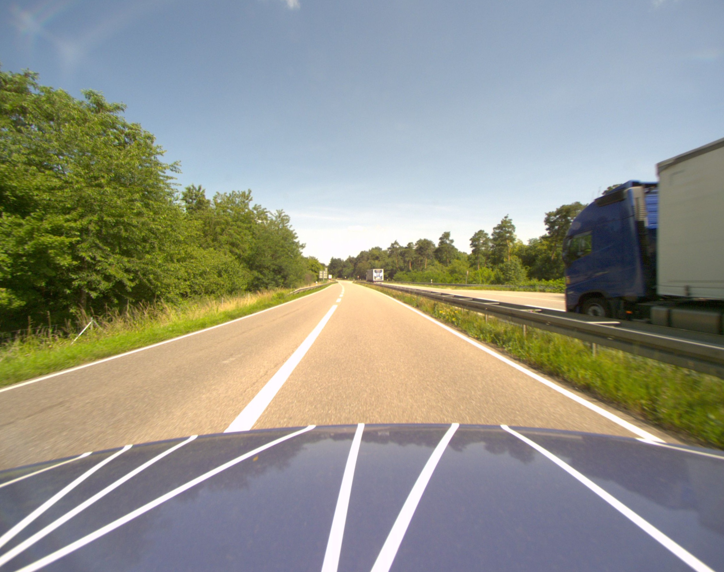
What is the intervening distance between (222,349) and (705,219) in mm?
10750

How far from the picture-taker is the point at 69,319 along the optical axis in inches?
458

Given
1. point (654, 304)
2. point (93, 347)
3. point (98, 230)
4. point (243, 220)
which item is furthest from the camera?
point (243, 220)

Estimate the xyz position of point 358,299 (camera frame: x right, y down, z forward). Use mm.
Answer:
(-334, 1086, 22090)

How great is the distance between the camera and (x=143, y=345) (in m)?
7.50

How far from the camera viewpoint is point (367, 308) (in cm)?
1715

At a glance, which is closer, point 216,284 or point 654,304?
point 654,304

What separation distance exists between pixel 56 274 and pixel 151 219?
361cm

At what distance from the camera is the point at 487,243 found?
3138 inches

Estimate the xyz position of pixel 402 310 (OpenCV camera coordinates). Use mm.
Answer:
(2309, 1401, 16055)

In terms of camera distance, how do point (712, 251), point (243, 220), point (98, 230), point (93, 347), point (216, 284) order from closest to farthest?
point (712, 251) < point (93, 347) < point (98, 230) < point (216, 284) < point (243, 220)

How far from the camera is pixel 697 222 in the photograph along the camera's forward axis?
5557 mm

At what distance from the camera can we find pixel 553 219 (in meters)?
58.5

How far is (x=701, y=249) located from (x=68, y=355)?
45.9ft

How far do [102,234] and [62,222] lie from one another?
6.21ft

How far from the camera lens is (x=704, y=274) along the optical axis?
5477mm

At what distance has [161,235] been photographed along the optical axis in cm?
1419

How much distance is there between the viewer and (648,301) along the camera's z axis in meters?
6.51

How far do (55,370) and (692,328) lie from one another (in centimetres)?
1278

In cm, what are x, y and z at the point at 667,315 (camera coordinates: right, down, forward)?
(737, 73, 676)

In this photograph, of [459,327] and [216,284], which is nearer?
[459,327]

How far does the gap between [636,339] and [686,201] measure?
3262mm

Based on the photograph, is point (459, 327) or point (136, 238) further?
point (136, 238)
